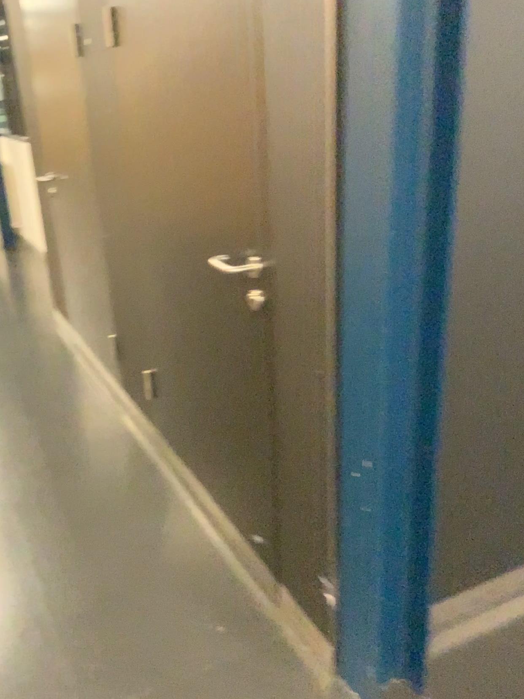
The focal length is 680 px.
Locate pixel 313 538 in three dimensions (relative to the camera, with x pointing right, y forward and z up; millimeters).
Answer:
(130, 1705, -474)

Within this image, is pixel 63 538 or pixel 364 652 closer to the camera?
pixel 364 652

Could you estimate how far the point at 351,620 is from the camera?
1.60m

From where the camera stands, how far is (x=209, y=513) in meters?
2.41

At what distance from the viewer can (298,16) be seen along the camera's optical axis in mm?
1304

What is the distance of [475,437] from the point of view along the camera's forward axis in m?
1.72

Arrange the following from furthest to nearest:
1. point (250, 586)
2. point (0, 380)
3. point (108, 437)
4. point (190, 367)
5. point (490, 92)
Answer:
point (0, 380) → point (108, 437) → point (190, 367) → point (250, 586) → point (490, 92)

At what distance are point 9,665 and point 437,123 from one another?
1.71 meters

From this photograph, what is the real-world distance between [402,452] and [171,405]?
4.23 ft

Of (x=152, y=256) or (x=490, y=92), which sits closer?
(x=490, y=92)

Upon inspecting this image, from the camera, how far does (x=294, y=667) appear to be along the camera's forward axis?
1.78 m

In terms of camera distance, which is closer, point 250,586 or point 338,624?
point 338,624

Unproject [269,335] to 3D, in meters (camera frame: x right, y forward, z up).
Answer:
(0.02, 1.70, 0.03)

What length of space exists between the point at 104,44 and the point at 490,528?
6.97 ft

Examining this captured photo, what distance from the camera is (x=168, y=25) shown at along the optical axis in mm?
1905

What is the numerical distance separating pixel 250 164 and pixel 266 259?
228mm

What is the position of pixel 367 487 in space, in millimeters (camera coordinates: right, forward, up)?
(226, 1456, -296)

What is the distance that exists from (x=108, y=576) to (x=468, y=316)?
1.37 m

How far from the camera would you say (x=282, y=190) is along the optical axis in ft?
4.95

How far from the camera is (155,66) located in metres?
2.05

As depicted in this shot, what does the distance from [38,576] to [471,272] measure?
1604 mm

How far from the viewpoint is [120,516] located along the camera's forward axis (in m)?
2.44

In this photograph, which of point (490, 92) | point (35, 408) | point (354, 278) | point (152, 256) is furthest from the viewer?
point (35, 408)
